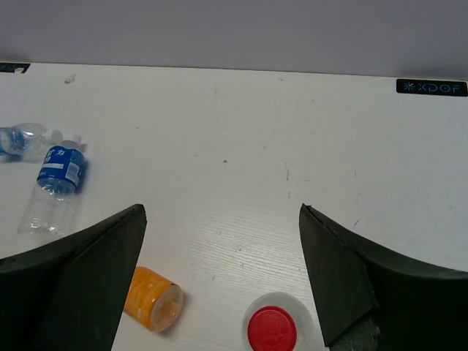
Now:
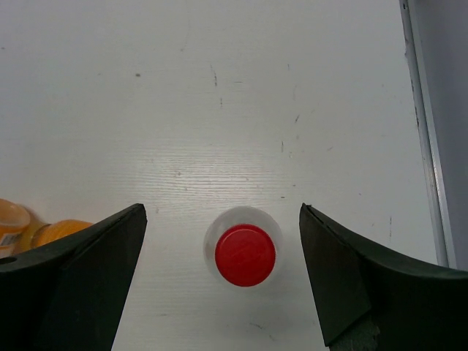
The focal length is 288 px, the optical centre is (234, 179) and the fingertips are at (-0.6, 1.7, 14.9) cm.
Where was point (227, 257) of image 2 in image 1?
[256, 330]
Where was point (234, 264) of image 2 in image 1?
[261, 338]
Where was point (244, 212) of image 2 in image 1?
[281, 297]
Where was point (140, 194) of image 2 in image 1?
[203, 260]
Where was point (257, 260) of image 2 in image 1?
[280, 339]
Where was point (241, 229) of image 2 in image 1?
[272, 310]
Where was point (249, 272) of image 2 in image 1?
[272, 348]
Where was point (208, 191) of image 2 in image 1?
[261, 272]
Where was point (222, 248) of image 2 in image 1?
[254, 322]
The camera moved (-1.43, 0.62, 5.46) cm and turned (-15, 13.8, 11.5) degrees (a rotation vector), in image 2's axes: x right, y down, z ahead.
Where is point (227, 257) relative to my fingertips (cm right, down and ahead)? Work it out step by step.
In image 1: (256, 330)
Lens distortion: small, but the point shifts too little to triangulate reliably
Depth by eye ≈ 14.5 cm
Right of the camera = (x - centre x) * depth / focal length = (227 - 234) * 14.5 / 288 = -0.4 cm
Down from the camera = (y - centre y) * depth / focal length = (257 - 179) * 14.5 / 288 = 3.9 cm
From the fingertips = (right, down, depth) - fingertips = (-0.4, 3.9, 14.5) - (-0.6, 1.7, 14.9) = (0.2, 2.2, -0.4) cm
If I closed now, would that point be between the fingertips? maybe
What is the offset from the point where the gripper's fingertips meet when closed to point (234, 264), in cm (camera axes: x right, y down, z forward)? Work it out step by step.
In image 1: (261, 338)
Lens distortion: small
Corrected for the turn = (261, 338) rotated by (15, -13.8, -11.5) degrees = (213, 249)
Parallax in x = 213 - 234 = -21 px
Pixels from centre = 213 - 234 = -21 px
Depth = (focal length * move right - pixels from centre * move ahead) / parallax = (288 * (-1.43) - (-21) * 5.46) / (-21) = (-411.84 - (-114.66)) / (-21) = -297.18 / (-21) = 14.2 cm
Right of the camera = (x - centre x) * depth / focal length = (234 - 234) * 14.2 / 288 = 0.0 cm
Down from the camera = (y - centre y) * depth / focal length = (264 - 179) * 14.2 / 288 = 4.2 cm
From the fingertips = (right, down, depth) - fingertips = (0.0, 4.2, 14.2) - (-0.6, 1.7, 14.9) = (0.6, 2.5, -0.7) cm
If I closed now, would that point be between the fingertips? yes
